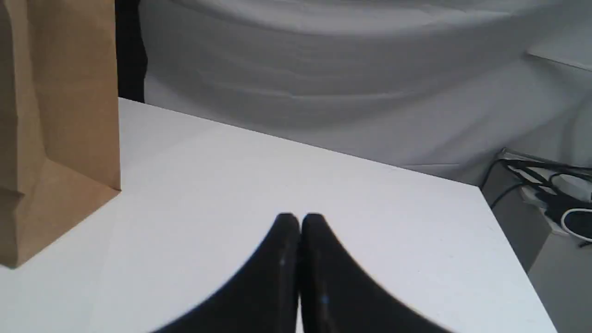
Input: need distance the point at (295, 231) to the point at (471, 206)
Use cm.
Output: 58.6 cm or so.
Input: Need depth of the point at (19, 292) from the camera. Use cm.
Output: Maybe 32.9 cm.
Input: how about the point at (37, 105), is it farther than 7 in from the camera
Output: Yes
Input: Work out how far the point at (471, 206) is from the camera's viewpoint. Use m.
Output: About 0.625 m from the camera.
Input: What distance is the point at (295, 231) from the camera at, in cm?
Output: That's 10.2 cm.
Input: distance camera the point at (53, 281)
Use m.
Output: The camera is 0.345 m from the point at (53, 281).
